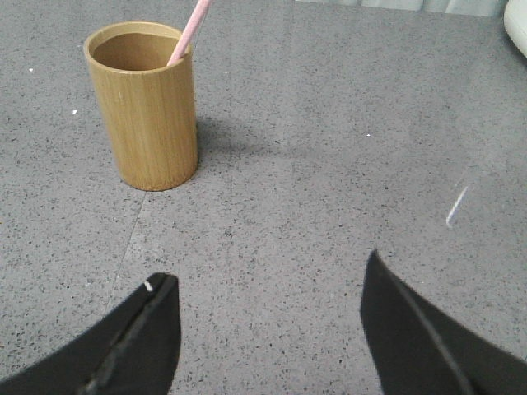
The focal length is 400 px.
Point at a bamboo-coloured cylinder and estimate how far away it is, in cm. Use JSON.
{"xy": [145, 95], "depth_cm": 31.0}
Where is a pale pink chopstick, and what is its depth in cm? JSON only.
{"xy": [198, 14], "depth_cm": 28.4}
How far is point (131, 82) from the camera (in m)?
0.301
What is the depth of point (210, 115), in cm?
47.6
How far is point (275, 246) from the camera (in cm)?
35.9
